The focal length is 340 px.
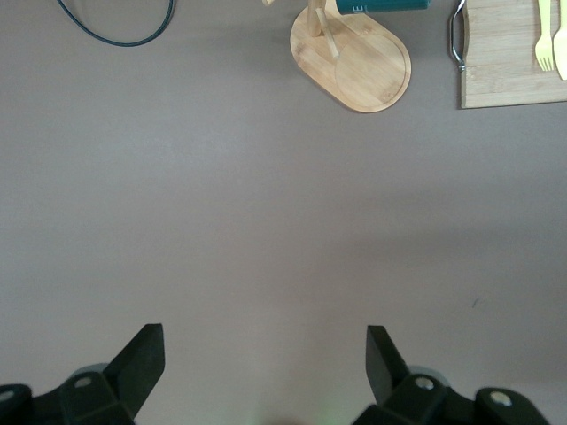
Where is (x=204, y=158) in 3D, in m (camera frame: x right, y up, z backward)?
(-0.149, 0.104, -0.622)

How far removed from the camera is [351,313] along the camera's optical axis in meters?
0.66

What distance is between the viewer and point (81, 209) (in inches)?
25.36

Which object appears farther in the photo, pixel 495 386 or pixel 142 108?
pixel 495 386

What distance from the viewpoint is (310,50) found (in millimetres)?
577

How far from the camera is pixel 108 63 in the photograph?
60.2cm

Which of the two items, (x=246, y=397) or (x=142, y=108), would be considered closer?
(x=142, y=108)

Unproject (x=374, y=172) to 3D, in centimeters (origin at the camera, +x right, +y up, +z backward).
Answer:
(15.7, 7.9, -61.4)

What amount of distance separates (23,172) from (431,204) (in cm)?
75.8

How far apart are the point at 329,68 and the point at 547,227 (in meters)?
0.49

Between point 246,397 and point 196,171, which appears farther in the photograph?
point 246,397

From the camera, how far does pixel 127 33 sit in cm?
59.3

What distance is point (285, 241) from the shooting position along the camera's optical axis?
2.099 ft

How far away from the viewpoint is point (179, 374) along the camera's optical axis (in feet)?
2.26

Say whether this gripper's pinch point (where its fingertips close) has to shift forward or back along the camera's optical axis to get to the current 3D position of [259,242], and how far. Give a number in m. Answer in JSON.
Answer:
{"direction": "forward", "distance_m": 0.478}

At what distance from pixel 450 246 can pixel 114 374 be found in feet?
2.06

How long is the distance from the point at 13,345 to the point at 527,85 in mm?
1078

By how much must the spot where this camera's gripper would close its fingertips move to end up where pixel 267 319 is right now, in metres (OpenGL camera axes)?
(-0.025, -0.137, -0.500)

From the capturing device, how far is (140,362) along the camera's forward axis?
5.10 inches

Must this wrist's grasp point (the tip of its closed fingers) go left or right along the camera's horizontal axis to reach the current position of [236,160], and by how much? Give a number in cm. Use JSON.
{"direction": "left", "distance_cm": 8.0}

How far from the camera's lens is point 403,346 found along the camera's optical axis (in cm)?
66.2

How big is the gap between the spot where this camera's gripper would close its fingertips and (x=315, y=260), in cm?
48.4

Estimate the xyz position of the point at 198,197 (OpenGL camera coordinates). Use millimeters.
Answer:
(-161, 34, -633)

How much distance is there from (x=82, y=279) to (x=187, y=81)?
42.8 cm

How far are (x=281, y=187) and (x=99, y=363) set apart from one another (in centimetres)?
51.6
